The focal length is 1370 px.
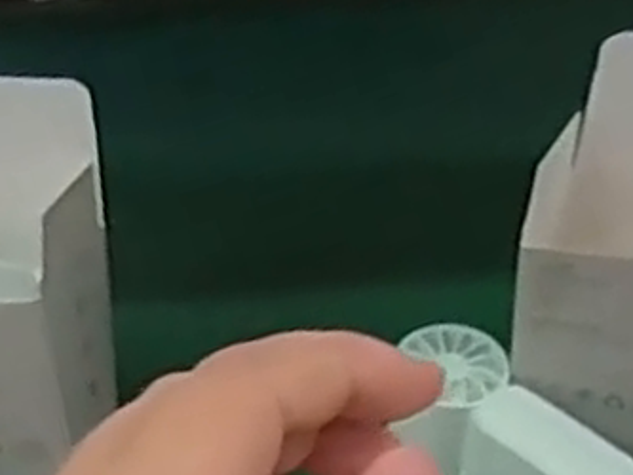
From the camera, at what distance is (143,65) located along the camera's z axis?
2.859 ft

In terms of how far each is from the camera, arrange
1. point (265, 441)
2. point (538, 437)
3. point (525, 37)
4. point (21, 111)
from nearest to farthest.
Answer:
1. point (265, 441)
2. point (21, 111)
3. point (538, 437)
4. point (525, 37)

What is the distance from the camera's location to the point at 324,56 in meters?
0.879

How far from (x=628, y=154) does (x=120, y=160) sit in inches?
20.44

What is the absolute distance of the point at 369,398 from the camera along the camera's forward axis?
216 mm

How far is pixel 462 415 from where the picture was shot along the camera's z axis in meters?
0.463

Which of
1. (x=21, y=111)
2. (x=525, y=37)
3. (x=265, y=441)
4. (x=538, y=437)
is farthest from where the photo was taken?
(x=525, y=37)

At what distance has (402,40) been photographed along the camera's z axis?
0.868 metres

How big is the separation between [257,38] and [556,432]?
1.570 ft

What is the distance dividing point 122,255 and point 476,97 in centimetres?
25.5

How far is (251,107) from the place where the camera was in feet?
2.927

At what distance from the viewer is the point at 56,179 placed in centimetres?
41.4

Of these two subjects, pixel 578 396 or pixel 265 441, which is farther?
pixel 578 396

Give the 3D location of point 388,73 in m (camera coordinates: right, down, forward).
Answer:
(0.046, -0.106, 0.881)

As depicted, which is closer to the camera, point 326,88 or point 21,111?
point 21,111

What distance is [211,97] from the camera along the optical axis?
2.920ft

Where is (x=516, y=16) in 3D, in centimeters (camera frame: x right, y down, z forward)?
(12.2, -13.5, 84.0)

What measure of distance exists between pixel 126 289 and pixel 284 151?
0.462ft

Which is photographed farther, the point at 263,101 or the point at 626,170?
the point at 263,101

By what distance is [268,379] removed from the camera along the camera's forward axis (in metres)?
0.197

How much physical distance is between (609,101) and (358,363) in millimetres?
232

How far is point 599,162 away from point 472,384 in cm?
8.7

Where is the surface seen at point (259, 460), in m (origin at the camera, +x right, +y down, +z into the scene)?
(-0.008, 0.031, 0.193)
